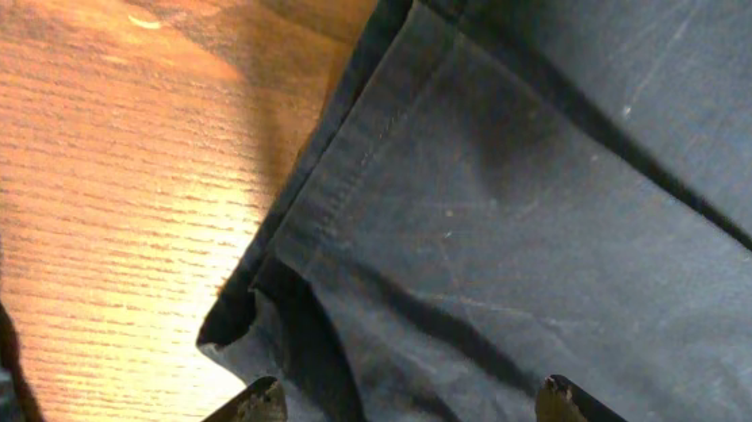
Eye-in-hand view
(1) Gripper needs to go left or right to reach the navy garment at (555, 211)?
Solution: Right, that's it.
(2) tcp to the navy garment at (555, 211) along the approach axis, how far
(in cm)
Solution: 6.3 centimetres from the fingertips.
